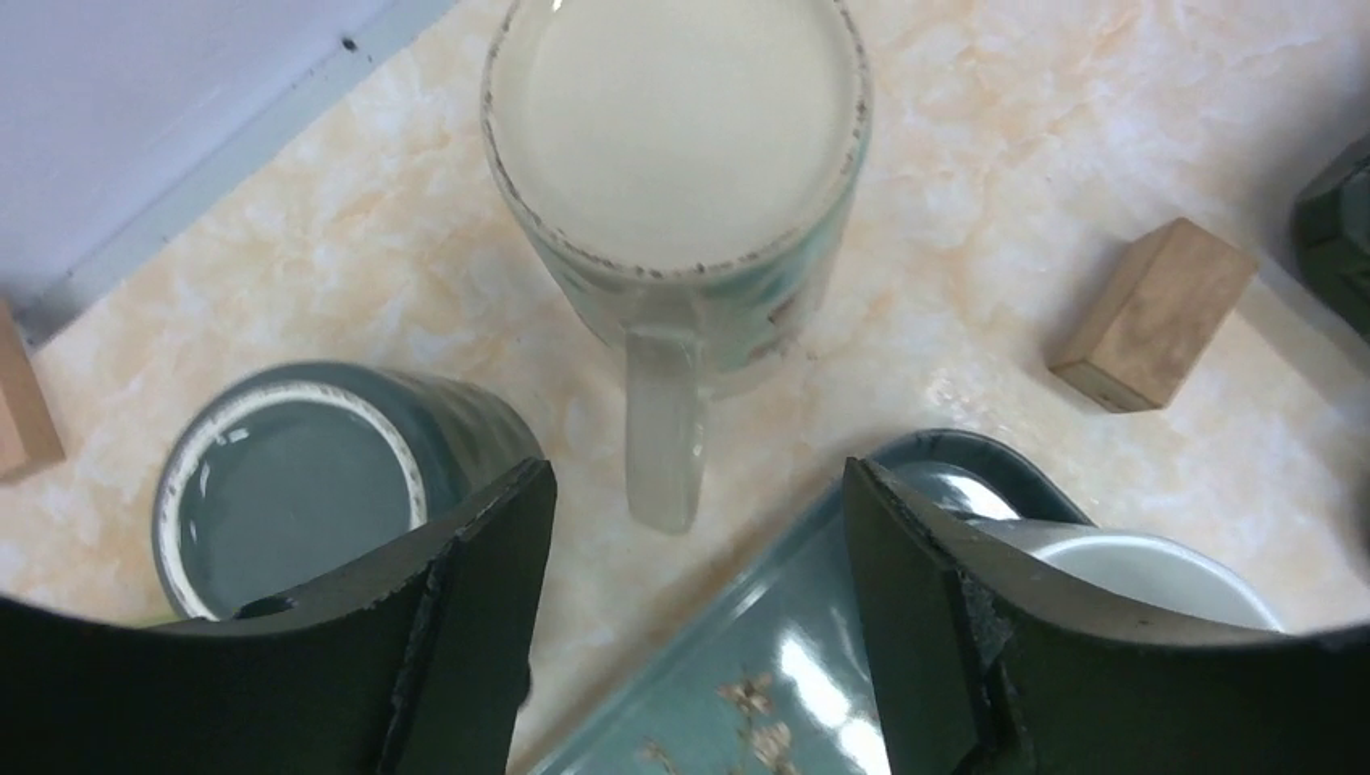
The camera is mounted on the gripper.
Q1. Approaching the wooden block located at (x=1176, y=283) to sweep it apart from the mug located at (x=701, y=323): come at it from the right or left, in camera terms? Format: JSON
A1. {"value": "left"}

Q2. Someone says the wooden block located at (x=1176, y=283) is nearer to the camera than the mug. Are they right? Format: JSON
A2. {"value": "no"}

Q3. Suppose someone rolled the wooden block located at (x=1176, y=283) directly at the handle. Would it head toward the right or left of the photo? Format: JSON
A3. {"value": "left"}

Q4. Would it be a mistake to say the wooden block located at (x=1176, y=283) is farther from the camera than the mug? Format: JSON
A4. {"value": "no"}

